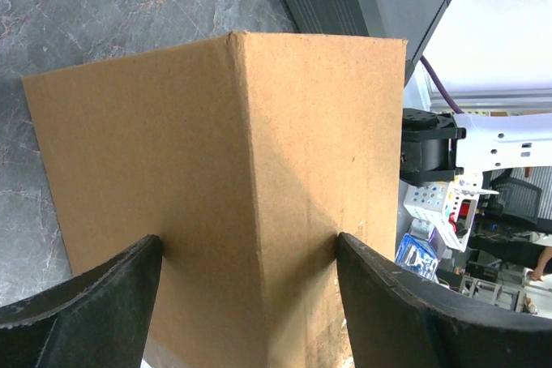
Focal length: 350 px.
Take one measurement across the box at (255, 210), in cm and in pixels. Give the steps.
Actual span ≈ 20.8 cm
Endpoints: (56, 208), (396, 212)
Apparent span = √((396 − 56)² + (212 − 208)²) = 340 px
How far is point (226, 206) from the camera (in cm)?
10.9
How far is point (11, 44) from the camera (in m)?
0.208
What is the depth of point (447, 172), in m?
0.411
